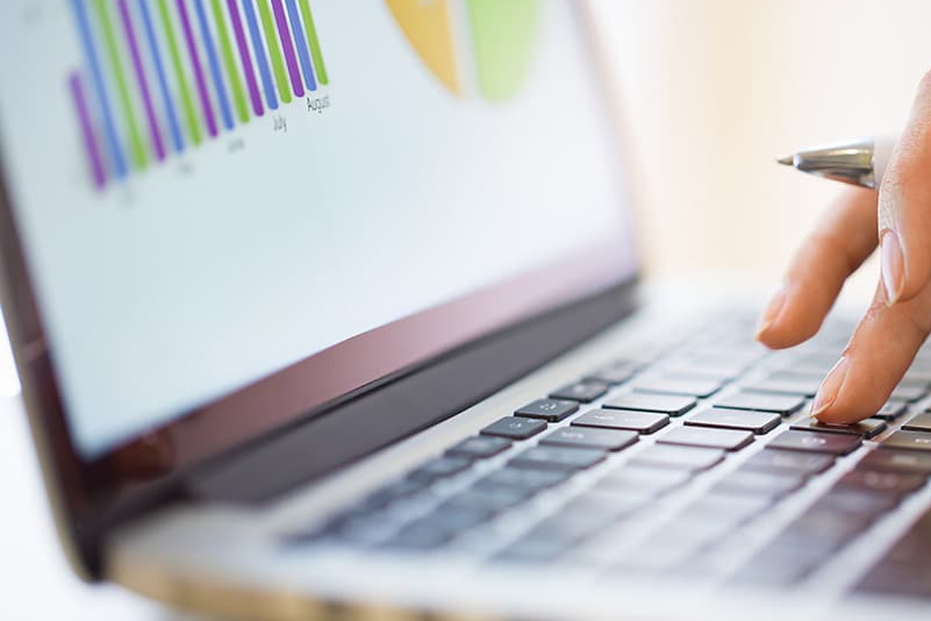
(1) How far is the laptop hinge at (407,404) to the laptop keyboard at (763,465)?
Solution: 10.2 centimeters.
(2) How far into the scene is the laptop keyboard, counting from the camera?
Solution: 42.4 centimeters.
